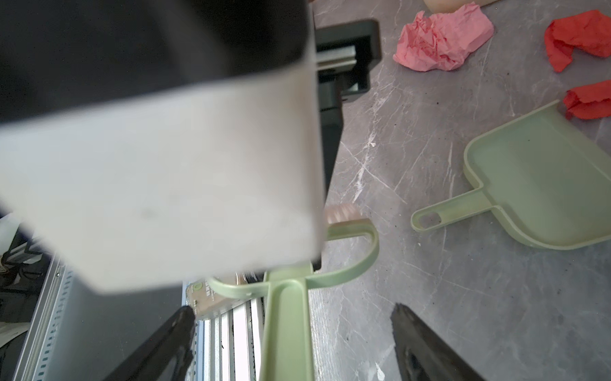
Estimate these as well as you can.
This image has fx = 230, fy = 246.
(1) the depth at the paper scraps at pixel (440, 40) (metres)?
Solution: ~0.319 metres
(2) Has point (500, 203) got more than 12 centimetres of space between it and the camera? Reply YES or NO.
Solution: YES
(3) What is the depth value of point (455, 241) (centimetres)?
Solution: ~25.2 centimetres
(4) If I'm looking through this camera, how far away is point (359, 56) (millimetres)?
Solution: ~90 millimetres
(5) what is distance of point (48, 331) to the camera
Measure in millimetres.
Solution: ~446 millimetres
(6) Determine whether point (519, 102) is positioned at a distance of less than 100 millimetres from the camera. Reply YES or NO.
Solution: NO
